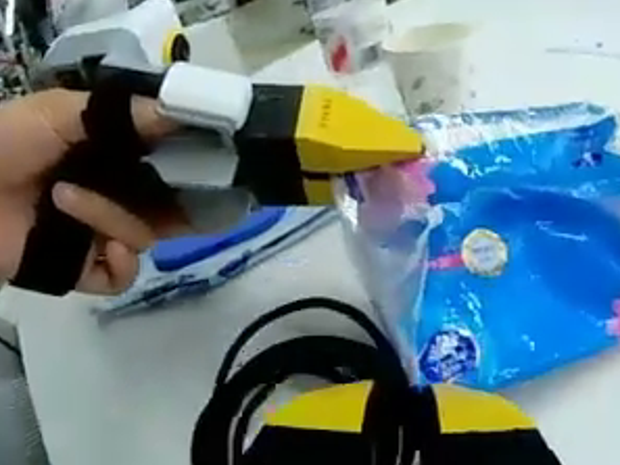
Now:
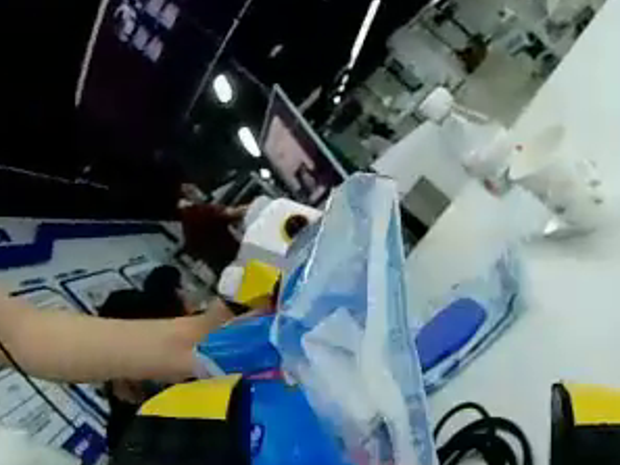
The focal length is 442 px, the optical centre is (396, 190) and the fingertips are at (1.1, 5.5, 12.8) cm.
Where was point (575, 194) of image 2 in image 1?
[453, 96]
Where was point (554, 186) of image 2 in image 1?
[439, 77]
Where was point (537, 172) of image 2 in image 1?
[430, 52]
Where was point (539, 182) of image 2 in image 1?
[423, 65]
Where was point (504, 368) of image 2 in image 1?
[309, 273]
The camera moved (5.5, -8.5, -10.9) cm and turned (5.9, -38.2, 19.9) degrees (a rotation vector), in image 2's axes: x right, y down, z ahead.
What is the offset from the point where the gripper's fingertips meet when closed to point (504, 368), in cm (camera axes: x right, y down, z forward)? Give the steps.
Same point in image 1: (309, 273)
Lens distortion: noticeable, but triangulation still works here
Without the rotation = (309, 273) rotated by (-5.9, 38.2, -19.9) degrees = (669, 307)
Disparity in x = 669 − 504 = 165 px
Pixels from centre = 669 − 396 = 273 px
Depth = (focal length × move right − pixels from centre × move ahead) ÷ disparity = (442 × 5.5 − 273 × (-10.9)) ÷ 165 = (2431 − (-2975.7)) ÷ 165 = 5406.7 ÷ 165 = 32.8 cm
Right of the camera ≈ 8.6 cm
Down from the camera ≈ 14.3 cm
Offset = (right, down, depth) − fingertips = (8.6, 14.3, 32.8) − (1.1, 5.5, 12.8) = (7.5, 8.8, 20.0) cm
If I closed now, would that point be between the fingertips? no
